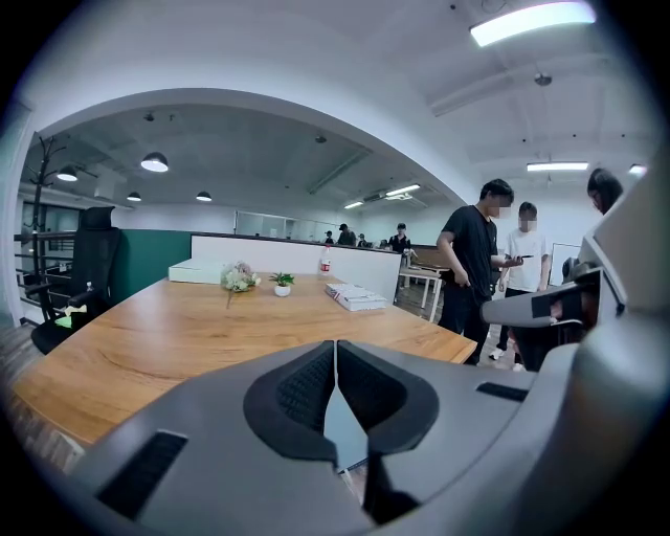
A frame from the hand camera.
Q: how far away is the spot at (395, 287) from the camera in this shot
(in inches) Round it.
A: Roughly 61 in
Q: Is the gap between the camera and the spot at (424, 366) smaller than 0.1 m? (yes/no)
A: Yes
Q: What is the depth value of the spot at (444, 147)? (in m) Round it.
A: Roughly 1.93 m
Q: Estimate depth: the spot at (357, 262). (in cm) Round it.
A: Roughly 128 cm
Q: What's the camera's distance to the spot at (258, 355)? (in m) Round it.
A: Roughly 0.26 m
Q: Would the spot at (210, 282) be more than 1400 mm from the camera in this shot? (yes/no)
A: No
